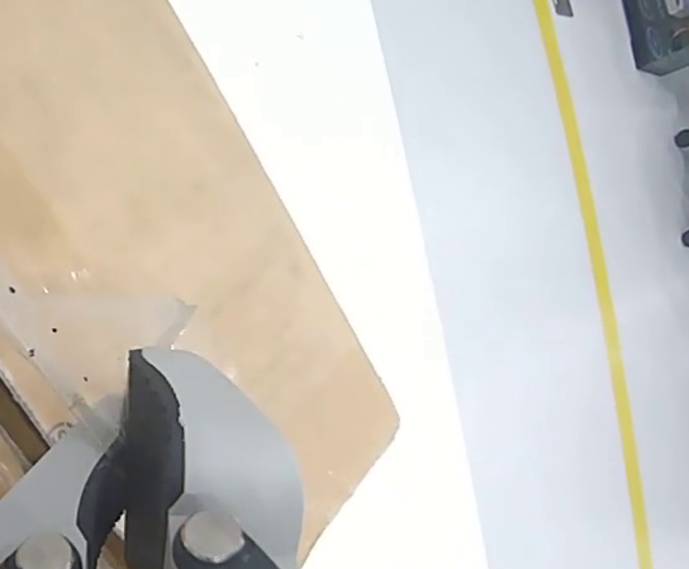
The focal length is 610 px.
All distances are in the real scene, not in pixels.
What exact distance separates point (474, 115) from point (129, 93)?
1802 mm

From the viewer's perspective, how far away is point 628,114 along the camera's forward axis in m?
2.647

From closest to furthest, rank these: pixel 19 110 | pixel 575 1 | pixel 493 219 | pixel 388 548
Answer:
pixel 19 110 < pixel 388 548 < pixel 493 219 < pixel 575 1

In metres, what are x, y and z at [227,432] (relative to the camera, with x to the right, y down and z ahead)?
(-0.017, 0.022, 0.089)

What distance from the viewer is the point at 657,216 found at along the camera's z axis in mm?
2691

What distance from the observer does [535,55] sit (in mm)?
2210

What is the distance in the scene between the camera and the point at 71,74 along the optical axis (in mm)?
170

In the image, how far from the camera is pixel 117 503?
0.096 meters

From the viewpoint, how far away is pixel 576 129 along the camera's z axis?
2326mm

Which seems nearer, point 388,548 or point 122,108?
point 122,108

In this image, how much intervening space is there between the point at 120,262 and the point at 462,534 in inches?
17.48

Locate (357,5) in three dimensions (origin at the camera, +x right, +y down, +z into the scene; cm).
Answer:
(0.4, -22.2, 55.6)

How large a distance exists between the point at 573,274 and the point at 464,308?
58.2cm

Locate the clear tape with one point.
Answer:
[133, 318]

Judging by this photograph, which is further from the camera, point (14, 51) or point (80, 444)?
point (14, 51)

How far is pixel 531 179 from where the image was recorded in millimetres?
2067

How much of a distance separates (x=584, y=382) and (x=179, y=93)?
2088mm

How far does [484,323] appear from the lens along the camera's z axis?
1775 millimetres
